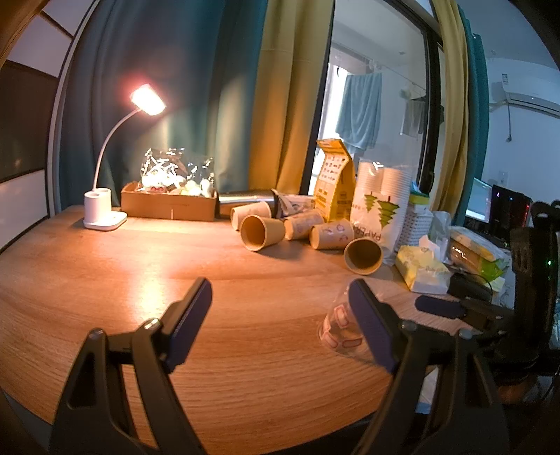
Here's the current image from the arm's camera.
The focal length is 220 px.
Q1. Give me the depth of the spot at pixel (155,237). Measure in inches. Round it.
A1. Approx. 15 inches.

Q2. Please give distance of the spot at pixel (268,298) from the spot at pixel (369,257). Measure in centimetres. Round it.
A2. Approx. 23 centimetres.

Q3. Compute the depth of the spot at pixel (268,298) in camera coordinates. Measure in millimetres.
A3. Approx. 287 millimetres.

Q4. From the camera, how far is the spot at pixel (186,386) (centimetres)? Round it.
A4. Approx. 14 centimetres.

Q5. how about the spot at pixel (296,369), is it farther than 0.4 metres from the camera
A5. No.

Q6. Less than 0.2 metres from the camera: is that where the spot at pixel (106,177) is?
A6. No.

